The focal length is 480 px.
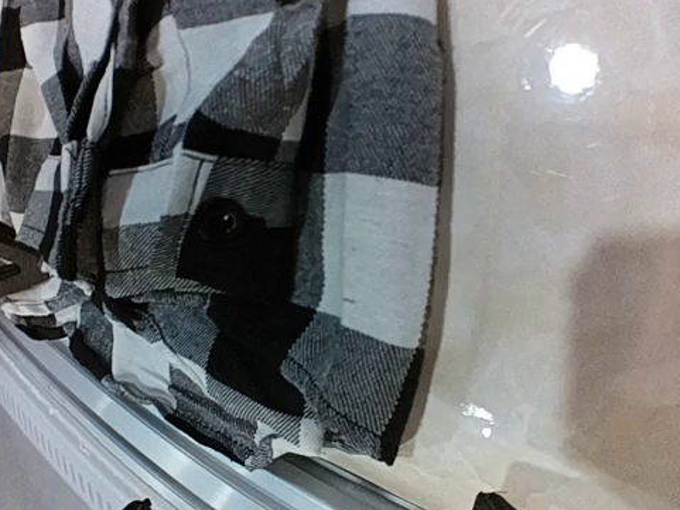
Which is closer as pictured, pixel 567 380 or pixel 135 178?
pixel 567 380

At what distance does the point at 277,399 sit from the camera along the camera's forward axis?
13.7 centimetres

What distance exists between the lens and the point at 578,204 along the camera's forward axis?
0.332 ft

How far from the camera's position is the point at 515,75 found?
0.343 feet

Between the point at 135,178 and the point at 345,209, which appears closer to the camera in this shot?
the point at 345,209

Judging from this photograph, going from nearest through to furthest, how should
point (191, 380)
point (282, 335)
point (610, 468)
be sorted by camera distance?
point (610, 468) → point (282, 335) → point (191, 380)

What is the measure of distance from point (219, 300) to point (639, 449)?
13.0 centimetres

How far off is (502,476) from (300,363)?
0.214ft

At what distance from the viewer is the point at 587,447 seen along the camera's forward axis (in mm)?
104

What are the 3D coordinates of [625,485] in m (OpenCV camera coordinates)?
(0.074, 0.057, 0.099)

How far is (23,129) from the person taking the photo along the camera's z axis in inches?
7.50

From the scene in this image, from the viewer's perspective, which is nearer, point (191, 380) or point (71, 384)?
point (191, 380)

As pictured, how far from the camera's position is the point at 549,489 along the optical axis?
110 mm

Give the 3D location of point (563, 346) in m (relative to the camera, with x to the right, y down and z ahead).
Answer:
(0.054, 0.021, 0.106)

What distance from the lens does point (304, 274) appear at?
0.140 meters

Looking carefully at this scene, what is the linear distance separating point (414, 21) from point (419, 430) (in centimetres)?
10.7

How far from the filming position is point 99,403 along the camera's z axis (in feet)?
0.742

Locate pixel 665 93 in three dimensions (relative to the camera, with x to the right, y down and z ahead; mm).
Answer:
(72, -36, 87)

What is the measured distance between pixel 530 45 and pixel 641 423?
93 mm

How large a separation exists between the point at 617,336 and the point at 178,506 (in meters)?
0.201

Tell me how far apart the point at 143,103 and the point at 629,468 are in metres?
0.180

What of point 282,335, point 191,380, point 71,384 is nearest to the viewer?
point 282,335

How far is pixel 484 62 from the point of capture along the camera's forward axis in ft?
0.355
